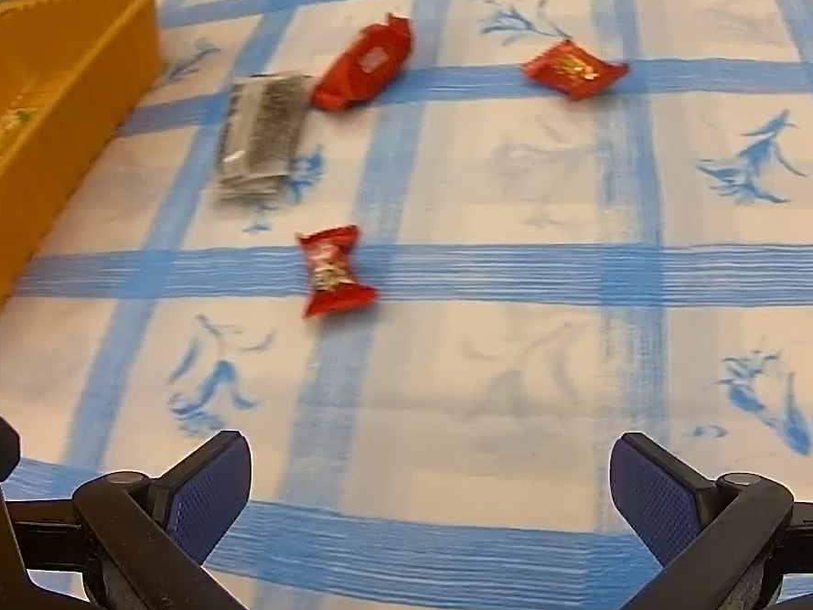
Viewed in portrait after an anticlockwise quarter-turn, does the grey-black packet seen at (262, 134) lie toward the bottom or top?
bottom
If the small red candy seen at (573, 68) and the large red packet seen at (363, 63) were packed into a tray keeping their left-to-right order from the photo, which end would the small red candy seen at (573, 68) go in, left or right?
right
Would tapping the grey-black packet seen at (262, 134) from the right move it closer to the middle of the image?
no
Which way, rightward or leftward in the camera's view, must the small red candy seen at (573, 68) be slid to knock into the large red packet seen at (363, 63)?
leftward
